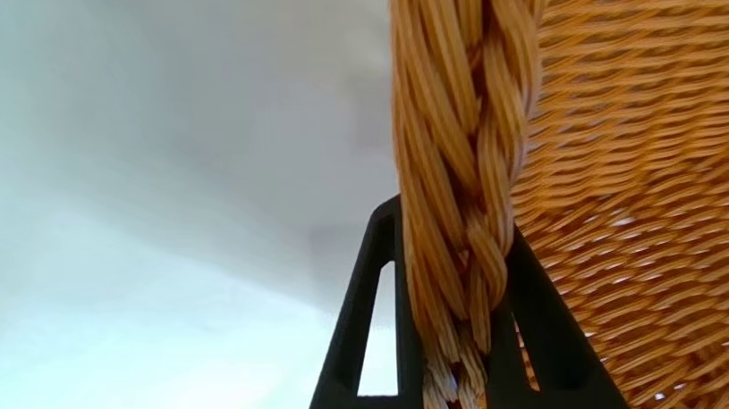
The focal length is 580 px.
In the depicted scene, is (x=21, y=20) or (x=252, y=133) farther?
(x=252, y=133)

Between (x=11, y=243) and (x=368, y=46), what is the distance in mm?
129

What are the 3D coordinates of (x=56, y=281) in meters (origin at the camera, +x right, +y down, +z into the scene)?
(-0.104, 0.027, 0.201)

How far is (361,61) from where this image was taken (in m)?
0.18

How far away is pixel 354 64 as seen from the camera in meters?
0.18

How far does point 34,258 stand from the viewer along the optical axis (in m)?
0.19

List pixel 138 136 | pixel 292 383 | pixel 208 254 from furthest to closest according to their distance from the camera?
pixel 292 383 > pixel 208 254 > pixel 138 136

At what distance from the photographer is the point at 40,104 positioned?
0.17 m

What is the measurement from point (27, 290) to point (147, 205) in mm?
52

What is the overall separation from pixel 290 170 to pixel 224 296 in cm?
6.0

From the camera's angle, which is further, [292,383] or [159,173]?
[292,383]

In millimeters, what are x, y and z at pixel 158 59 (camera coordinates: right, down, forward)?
(-57, -41, 168)

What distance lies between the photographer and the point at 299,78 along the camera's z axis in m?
0.18

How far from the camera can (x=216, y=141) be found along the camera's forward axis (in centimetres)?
18.7

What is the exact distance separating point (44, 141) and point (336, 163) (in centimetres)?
8.8

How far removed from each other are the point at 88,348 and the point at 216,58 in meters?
0.13

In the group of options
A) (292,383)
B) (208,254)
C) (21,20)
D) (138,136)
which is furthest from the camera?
(292,383)

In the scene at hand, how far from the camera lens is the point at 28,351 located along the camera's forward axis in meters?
0.21

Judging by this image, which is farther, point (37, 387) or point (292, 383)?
point (292, 383)

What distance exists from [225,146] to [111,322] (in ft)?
0.28

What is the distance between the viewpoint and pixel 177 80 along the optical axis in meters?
0.17

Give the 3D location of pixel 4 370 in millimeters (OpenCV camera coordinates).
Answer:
(-132, 61, 216)

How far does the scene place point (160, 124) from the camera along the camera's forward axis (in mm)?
179
